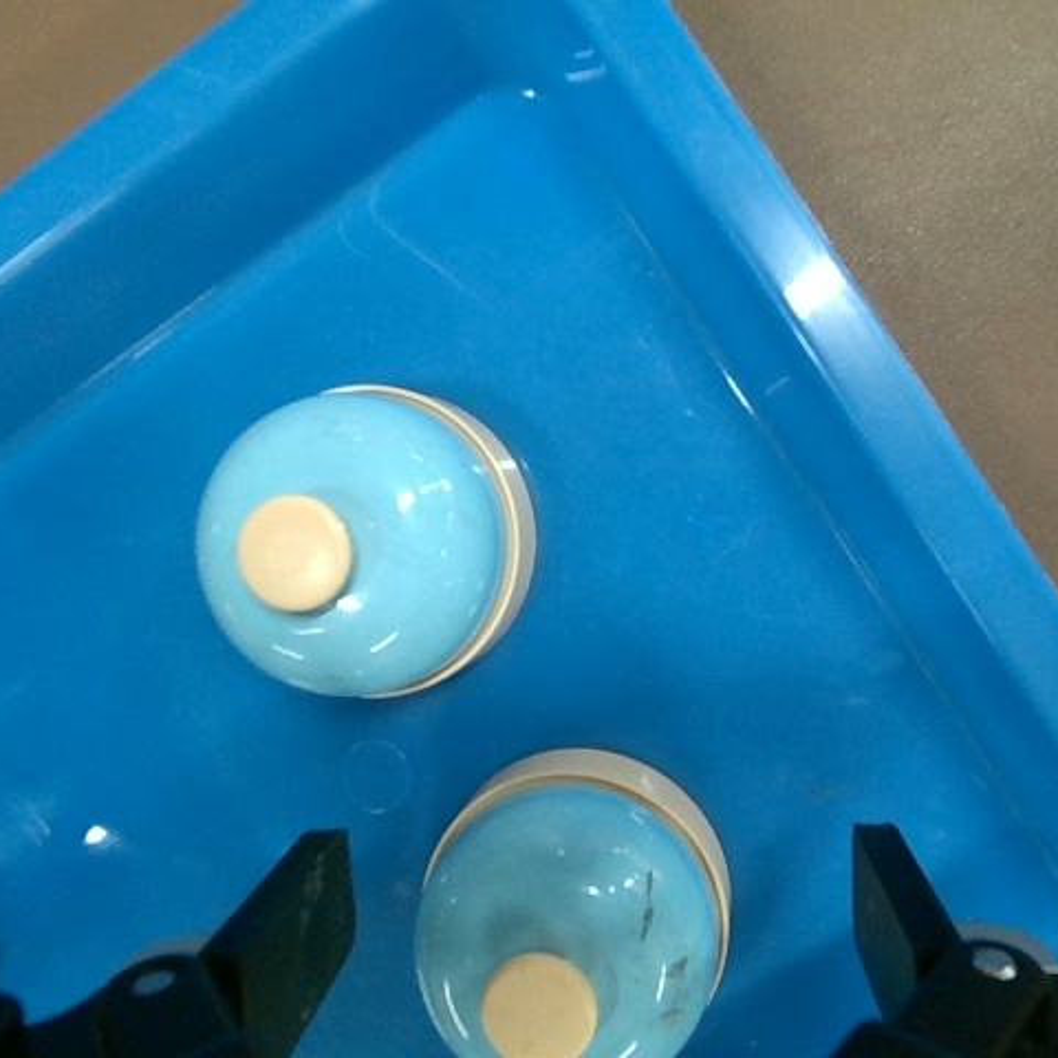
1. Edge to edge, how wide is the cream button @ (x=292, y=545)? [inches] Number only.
0.8
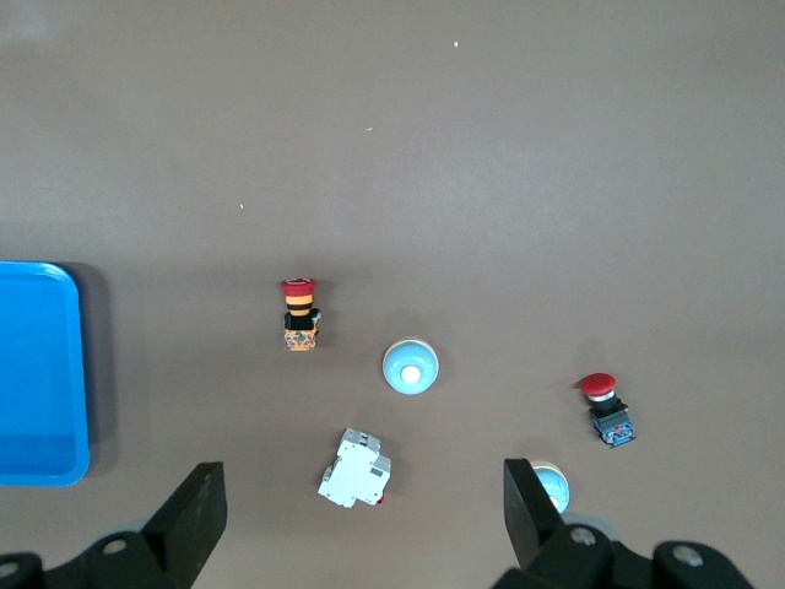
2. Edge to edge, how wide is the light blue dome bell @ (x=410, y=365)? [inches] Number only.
2.4
